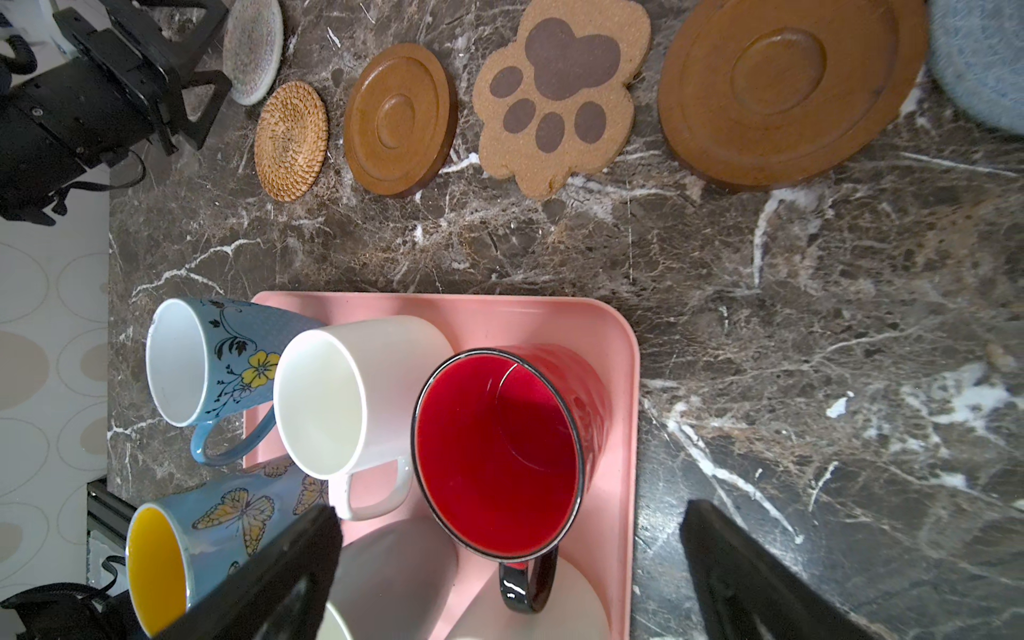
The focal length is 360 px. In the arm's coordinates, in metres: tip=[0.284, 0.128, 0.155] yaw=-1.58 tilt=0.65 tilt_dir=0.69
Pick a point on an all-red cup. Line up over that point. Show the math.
All-red cup: at (513, 407)
Where the gripper would land: (585, 435)
Gap right in the picture ≈ -0.061 m
Gap up in the picture ≈ -0.003 m
Picture right, in the arm's axes = (cos(yaw), sin(yaw)) = (cos(-1.58), sin(-1.58)) = (-0.009, -1.000)
Picture up, in the arm's axes = (-sin(yaw), cos(yaw)) = (1.000, -0.009)
Move = gap right * picture right + gap up * picture up = -0.061 * (-0.009, -1.000) + (-0.003) * (1.000, -0.009) = (-0.002, 0.061) m
Goal = tip + move = (0.284, 0.128) + (-0.002, 0.061) = (0.282, 0.189) m
Length of the move = sqrt((-0.002)^2 + 0.061^2) = 0.061 m
Lined up before moving (within 0.02 m)? 0.061 >= 0.02, so no
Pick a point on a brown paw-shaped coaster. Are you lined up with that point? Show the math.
Brown paw-shaped coaster: at (552, 103)
Where the gripper would land: (585, 435)
Gap right in the picture ≈ -0.034 m
Gap up in the picture ≈ 0.184 m
Picture right, in the arm's axes = (cos(yaw), sin(yaw)) = (cos(-1.58), sin(-1.58)) = (-0.009, -1.000)
Picture up, in the arm's axes = (-sin(yaw), cos(yaw)) = (1.000, -0.009)
Move = gap right * picture right + gap up * picture up = -0.034 * (-0.009, -1.000) + 0.184 * (1.000, -0.009) = (0.184, 0.032) m
Goal = tip + move = (0.284, 0.128) + (0.184, 0.032) = (0.468, 0.160) m
Length of the move = sqrt(0.184^2 + 0.032^2) = 0.187 m
Lined up (within 0.02 m)? 0.187 >= 0.02, so no
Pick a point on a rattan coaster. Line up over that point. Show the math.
Rattan coaster: at (293, 118)
Where the gripper would land: (585, 435)
Gap right in the picture ≈ -0.293 m
Gap up in the picture ≈ 0.235 m
Picture right, in the arm's axes = (cos(yaw), sin(yaw)) = (cos(-1.58), sin(-1.58)) = (-0.009, -1.000)
Picture up, in the arm's axes = (-sin(yaw), cos(yaw)) = (1.000, -0.009)
Move = gap right * picture right + gap up * picture up = -0.293 * (-0.009, -1.000) + 0.235 * (1.000, -0.009) = (0.238, 0.291) m
Goal = tip + move = (0.284, 0.128) + (0.238, 0.291) = (0.522, 0.419) m
Length of the move = sqrt(0.238^2 + 0.291^2) = 0.376 m
Lined up before moving (within 0.02 m)? 0.376 >= 0.02, so no
